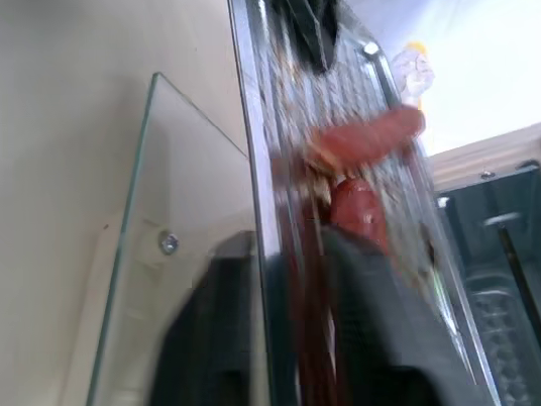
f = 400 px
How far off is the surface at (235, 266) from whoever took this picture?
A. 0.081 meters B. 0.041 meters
A
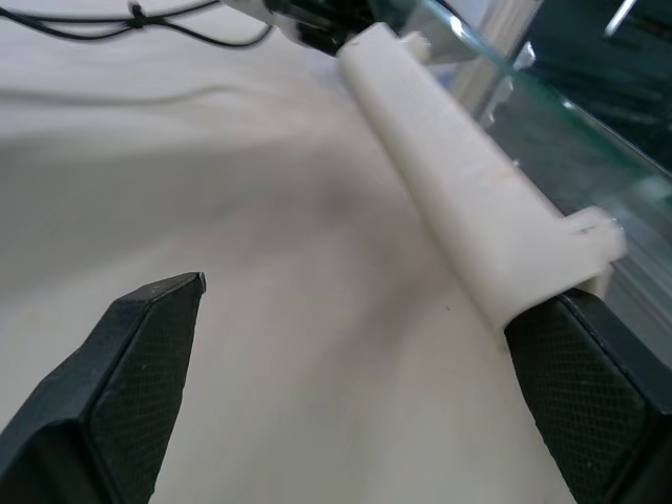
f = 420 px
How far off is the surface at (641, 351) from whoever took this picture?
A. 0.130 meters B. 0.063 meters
B
